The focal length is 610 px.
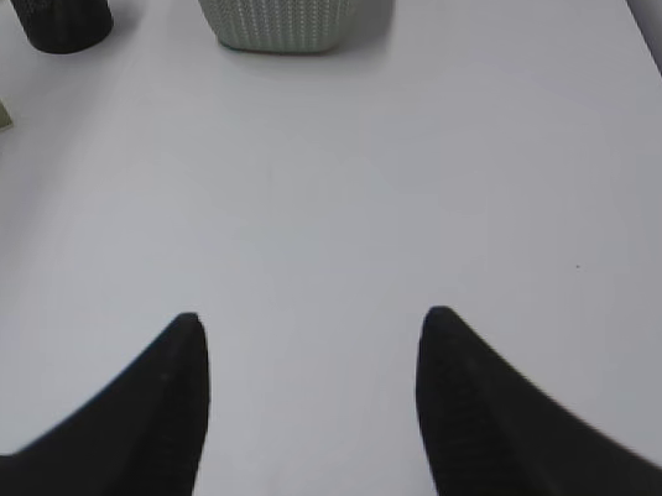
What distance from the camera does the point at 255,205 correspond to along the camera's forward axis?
42.2 centimetres

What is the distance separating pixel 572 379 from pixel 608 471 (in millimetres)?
297

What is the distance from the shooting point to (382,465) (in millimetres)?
317

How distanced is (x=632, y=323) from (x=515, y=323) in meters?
0.068

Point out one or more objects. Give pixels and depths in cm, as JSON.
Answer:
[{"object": "basket", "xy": [282, 17], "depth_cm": 48.9}]

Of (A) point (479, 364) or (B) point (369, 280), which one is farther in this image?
(B) point (369, 280)

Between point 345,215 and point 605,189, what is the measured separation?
182 millimetres

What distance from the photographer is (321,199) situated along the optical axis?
0.425 metres

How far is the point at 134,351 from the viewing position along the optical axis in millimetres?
356

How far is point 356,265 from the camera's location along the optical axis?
0.391 metres

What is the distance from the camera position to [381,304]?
373 millimetres

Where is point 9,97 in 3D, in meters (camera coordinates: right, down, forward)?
(-0.265, -0.124, 0.497)

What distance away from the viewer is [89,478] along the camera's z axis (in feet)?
0.226

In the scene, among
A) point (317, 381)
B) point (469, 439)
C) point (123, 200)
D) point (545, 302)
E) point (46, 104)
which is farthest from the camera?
point (46, 104)

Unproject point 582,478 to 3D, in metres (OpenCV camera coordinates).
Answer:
(0.027, 0.025, 0.068)

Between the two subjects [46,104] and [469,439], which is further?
[46,104]

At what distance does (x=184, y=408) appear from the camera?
102mm
